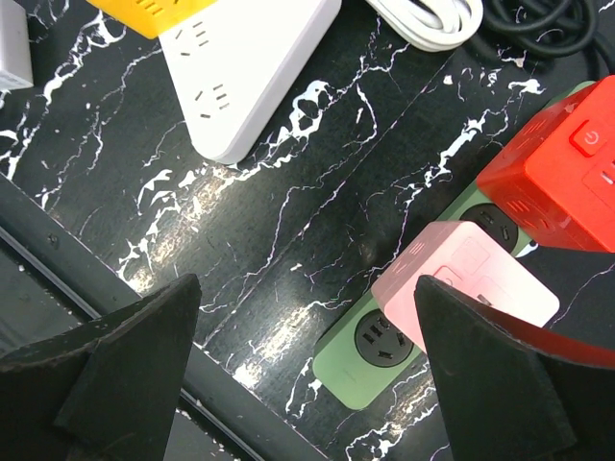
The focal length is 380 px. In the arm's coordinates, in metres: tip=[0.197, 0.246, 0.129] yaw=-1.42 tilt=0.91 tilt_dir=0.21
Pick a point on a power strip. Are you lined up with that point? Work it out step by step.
Power strip: at (235, 57)
Spot straight below the gripper: (323, 268)
Gap right in the picture ≈ -0.048 m
Gap up in the picture ≈ 0.131 m
Picture right, in the arm's axes = (cos(yaw), sin(yaw)) = (cos(-1.42), sin(-1.42)) = (0.150, -0.989)
Picture up, in the arm's axes = (-sin(yaw), cos(yaw)) = (0.989, 0.150)
Move = gap right × picture right + gap up × picture up = -0.048 × (0.150, -0.989) + 0.131 × (0.989, 0.150) = (0.122, 0.067) m
New position = tip + move = (0.197, 0.246) + (0.122, 0.067) = (0.319, 0.313) m
Length of the move = √(0.122² + 0.067²) = 0.139 m
Lined up (within 0.02 m)? 0.139 ≥ 0.02, so no
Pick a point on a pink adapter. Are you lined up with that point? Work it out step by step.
Pink adapter: at (455, 252)
Spot straight below the gripper: (323, 268)
Gap right in the picture ≈ 0.065 m
Gap up in the picture ≈ 0.011 m
Picture right, in the arm's axes = (cos(yaw), sin(yaw)) = (cos(-1.42), sin(-1.42)) = (0.150, -0.989)
Picture up, in the arm's axes = (-sin(yaw), cos(yaw)) = (0.989, 0.150)
Move = gap right × picture right + gap up × picture up = 0.065 × (0.150, -0.989) + 0.011 × (0.989, 0.150) = (0.021, -0.063) m
New position = tip + move = (0.197, 0.246) + (0.021, -0.063) = (0.218, 0.183) m
Length of the move = √(0.021² + (-0.063)²) = 0.066 m
Lined up (within 0.02 m)? 0.066 ≥ 0.02, so no
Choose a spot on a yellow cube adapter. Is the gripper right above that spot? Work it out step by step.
Yellow cube adapter: at (148, 18)
Spot straight below the gripper: (323, 268)
Gap right in the picture ≈ -0.098 m
Gap up in the picture ≈ 0.151 m
Picture right, in the arm's axes = (cos(yaw), sin(yaw)) = (cos(-1.42), sin(-1.42)) = (0.150, -0.989)
Picture up, in the arm's axes = (-sin(yaw), cos(yaw)) = (0.989, 0.150)
Move = gap right × picture right + gap up × picture up = -0.098 × (0.150, -0.989) + 0.151 × (0.989, 0.150) = (0.135, 0.120) m
New position = tip + move = (0.197, 0.246) + (0.135, 0.120) = (0.332, 0.366) m
Length of the move = √(0.135² + 0.120²) = 0.181 m
Lined up (within 0.02 m)? 0.181 ≥ 0.02, so no
